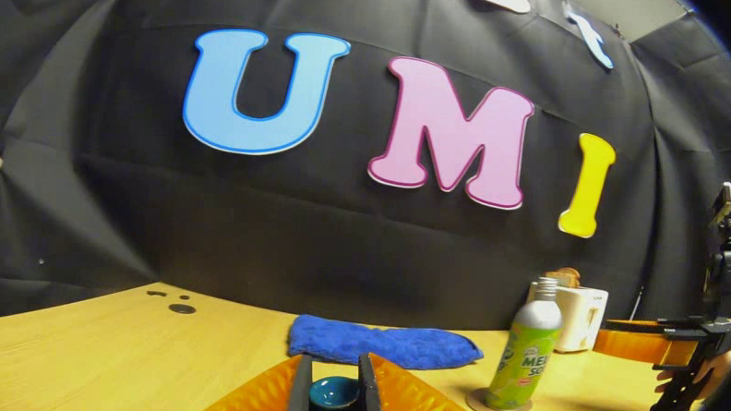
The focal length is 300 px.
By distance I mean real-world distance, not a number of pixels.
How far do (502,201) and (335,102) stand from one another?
1.427ft

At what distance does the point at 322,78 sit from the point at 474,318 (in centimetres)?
71.6

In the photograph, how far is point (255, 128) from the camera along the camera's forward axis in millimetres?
539

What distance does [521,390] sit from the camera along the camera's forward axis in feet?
0.831

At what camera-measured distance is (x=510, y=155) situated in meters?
0.611

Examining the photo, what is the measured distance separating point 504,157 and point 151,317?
799mm

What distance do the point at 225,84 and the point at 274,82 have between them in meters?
0.106

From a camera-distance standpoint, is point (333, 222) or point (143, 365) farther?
point (333, 222)

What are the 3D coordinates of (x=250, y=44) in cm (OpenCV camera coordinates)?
(-24.3, -41.6, 53.6)

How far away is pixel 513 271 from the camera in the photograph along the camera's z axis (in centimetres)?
65.1

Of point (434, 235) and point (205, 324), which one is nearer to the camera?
point (205, 324)

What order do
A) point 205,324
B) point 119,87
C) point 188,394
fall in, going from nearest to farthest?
1. point 188,394
2. point 205,324
3. point 119,87

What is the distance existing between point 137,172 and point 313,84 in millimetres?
441

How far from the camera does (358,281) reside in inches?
23.80

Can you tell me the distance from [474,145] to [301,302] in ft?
1.775

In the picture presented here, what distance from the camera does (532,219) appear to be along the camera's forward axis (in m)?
0.634

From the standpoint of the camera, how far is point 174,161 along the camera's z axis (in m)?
0.523

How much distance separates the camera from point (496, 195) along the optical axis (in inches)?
24.25

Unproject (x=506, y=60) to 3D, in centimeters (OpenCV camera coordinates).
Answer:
(38.3, -44.0, 63.5)

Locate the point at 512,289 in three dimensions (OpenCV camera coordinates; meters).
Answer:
(0.380, 0.233, 0.658)

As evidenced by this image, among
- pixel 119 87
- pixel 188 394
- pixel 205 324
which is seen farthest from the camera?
pixel 119 87

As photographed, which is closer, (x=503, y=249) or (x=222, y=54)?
(x=222, y=54)

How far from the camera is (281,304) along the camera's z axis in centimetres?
59.6
